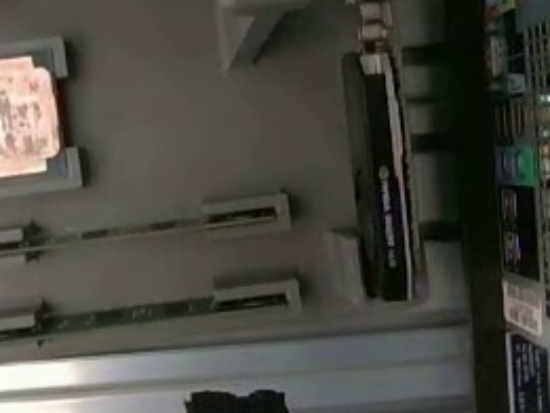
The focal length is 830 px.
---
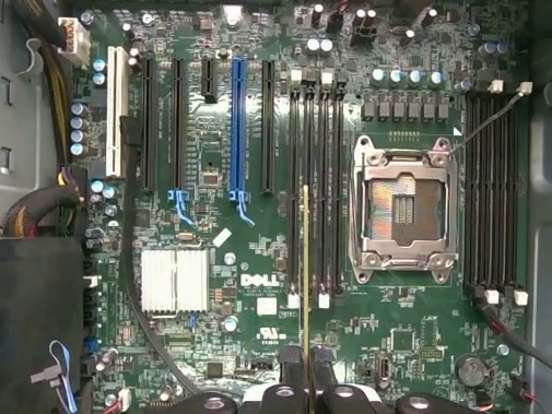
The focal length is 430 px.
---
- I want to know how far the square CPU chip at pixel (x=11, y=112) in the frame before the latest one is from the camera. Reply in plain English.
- Around 34.0 cm.
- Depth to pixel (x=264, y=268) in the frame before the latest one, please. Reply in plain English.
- It's about 36.4 cm away.
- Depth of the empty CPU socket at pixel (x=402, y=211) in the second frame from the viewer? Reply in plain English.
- Approximately 30.0 cm.
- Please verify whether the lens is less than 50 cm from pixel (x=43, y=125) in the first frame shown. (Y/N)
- Y
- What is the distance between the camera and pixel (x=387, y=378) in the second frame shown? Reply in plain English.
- Pixel (x=387, y=378) in the second frame shown sits about 28.9 cm away.
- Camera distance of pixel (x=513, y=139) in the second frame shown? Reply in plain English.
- Roughly 30.3 cm from the viewpoint.
